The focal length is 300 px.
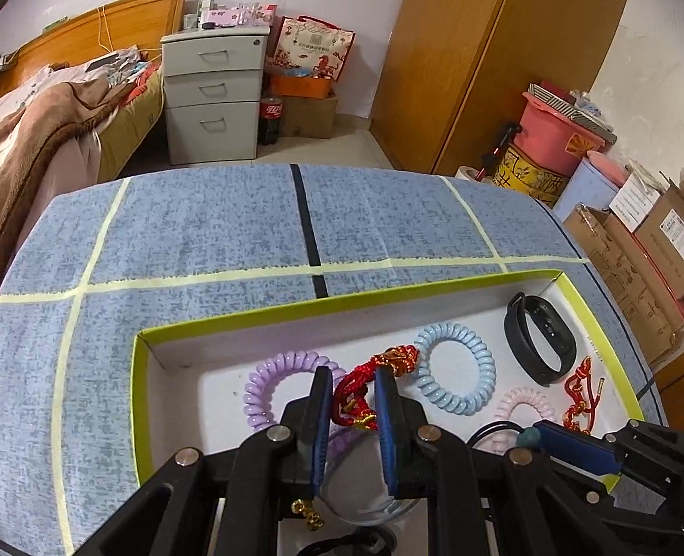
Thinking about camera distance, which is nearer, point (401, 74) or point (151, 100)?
point (151, 100)

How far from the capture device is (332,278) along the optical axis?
18.1 centimetres

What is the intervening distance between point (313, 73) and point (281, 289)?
1.41 meters

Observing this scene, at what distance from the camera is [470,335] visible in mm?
162

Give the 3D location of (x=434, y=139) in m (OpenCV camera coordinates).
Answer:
(0.322, -0.496, 0.959)

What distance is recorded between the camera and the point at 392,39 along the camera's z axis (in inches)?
46.43

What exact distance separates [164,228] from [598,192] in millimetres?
1039

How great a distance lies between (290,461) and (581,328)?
0.23 metres

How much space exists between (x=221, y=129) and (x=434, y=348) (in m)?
1.22

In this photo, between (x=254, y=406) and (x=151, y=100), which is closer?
(x=254, y=406)

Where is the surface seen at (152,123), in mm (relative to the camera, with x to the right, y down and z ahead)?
(-682, -564, 824)

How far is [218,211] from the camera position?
0.20 m

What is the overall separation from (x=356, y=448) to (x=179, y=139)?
1.28 meters

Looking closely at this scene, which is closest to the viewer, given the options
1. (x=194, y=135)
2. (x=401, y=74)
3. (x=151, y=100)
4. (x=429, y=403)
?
(x=429, y=403)

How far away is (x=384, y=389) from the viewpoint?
0.10 m

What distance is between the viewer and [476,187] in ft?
1.00

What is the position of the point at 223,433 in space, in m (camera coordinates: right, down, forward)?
(-0.053, 0.067, 0.112)

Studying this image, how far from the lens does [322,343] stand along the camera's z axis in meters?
0.14

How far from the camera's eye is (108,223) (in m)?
0.18

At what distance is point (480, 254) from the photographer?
9.00 inches

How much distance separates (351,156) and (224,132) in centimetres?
60.6

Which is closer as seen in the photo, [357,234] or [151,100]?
[357,234]

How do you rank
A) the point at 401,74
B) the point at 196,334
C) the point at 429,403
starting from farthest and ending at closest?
the point at 401,74
the point at 429,403
the point at 196,334
